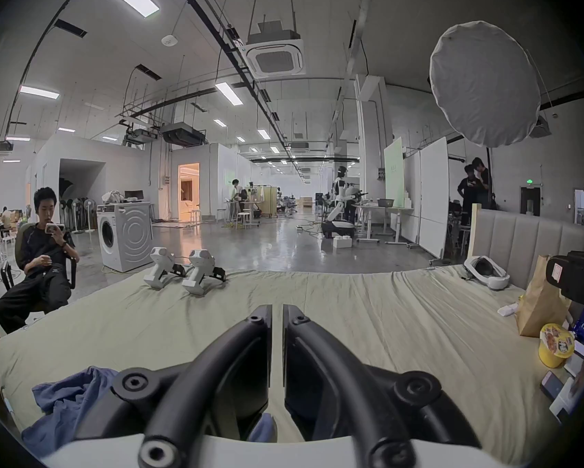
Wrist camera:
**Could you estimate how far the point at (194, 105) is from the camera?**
17.7ft

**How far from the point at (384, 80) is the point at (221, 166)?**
21.5ft

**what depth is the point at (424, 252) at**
9.6ft

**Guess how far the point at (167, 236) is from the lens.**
13.6ft

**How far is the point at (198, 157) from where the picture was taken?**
21.2ft

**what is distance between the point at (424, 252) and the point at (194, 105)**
26.4ft

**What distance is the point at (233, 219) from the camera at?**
21.0ft

